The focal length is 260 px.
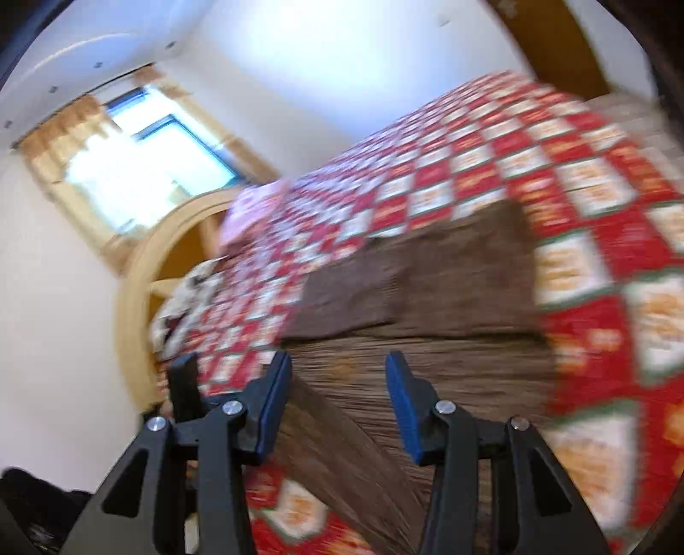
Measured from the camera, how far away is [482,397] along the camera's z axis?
0.18 metres

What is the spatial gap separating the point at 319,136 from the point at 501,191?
2313 mm

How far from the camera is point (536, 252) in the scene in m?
0.22

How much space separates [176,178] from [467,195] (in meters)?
1.91

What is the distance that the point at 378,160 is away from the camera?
2.745 ft

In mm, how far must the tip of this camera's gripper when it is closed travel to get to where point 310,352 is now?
263

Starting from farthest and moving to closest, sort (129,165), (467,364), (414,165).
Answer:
(129,165)
(414,165)
(467,364)

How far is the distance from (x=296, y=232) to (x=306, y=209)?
19.5 cm

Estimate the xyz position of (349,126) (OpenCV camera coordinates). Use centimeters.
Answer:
(13.3, -149.3, 202.2)

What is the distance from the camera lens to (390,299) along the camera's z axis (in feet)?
1.07

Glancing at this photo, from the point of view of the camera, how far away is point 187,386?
0.857 ft

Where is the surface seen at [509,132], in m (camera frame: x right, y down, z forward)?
(0.374, -0.341, 0.390)

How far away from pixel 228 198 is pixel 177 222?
0.46m

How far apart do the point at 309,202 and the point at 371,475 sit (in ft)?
3.45

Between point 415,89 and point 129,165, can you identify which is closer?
point 129,165

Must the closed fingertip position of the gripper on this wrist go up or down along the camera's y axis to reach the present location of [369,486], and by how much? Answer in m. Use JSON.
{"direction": "down", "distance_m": 0.145}

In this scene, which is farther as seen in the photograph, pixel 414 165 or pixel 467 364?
pixel 414 165

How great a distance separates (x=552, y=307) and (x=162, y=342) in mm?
1314

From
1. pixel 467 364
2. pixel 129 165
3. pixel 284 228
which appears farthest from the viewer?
pixel 129 165

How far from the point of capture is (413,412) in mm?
76

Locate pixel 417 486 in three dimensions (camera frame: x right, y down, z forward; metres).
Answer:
(0.068, 0.162, 0.165)

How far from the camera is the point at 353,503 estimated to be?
18.9cm

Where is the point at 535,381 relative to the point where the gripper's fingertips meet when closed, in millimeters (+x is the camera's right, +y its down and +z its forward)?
(152, 33, 19)

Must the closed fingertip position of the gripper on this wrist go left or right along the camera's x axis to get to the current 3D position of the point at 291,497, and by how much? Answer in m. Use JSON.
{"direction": "left", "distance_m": 0.052}

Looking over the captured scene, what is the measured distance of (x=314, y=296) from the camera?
467mm

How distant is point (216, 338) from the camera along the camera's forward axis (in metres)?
0.75
